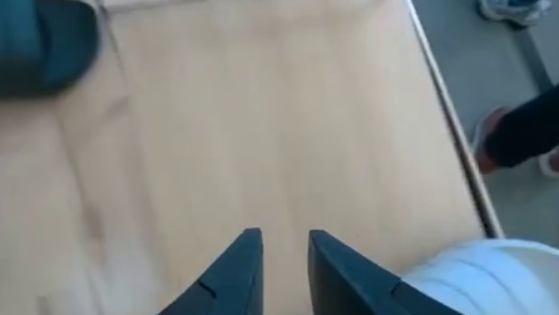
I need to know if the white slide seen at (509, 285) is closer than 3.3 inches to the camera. nope
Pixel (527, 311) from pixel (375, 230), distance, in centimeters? 8.7 centimeters
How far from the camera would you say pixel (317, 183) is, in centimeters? 25.3 centimeters
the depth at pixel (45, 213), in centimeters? 34.1 centimeters
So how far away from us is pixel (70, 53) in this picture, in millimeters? 353 millimeters
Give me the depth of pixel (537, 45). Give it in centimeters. 159.0 centimeters
